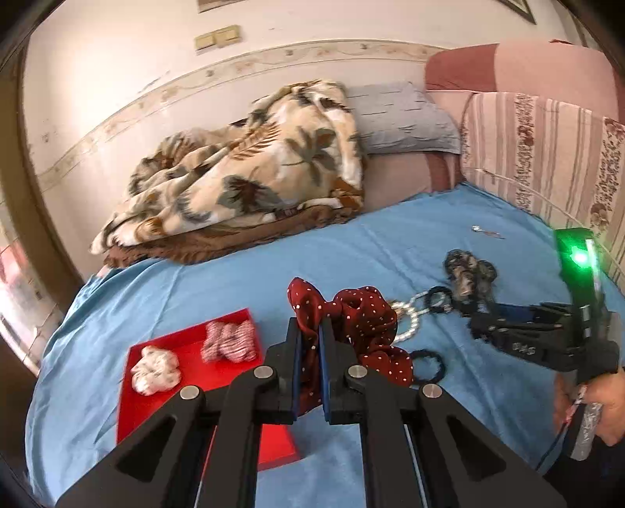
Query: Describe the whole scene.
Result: A gripper reaches over a bed covered with a blue sheet, holding a dark red fabric scrunchie with pale dots. Other hair accessories lie around it, some of them in a red tray on the left, while a hand holds a black device with a green light on the right. A bunched-up floral blanket and several cushions are at the back against a pale wall.
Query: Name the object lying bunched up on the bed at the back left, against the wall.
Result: A floral blanket
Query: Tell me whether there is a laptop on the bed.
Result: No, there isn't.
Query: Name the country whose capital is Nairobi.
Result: Kenya
Query: Find the distance between the white scrunchie @ (154, 369) and the camera. In cm, please.
Result: 27.2
Query: Give me the range from the camera to the red tray @ (189, 367). In cm, please.
Result: 30.8
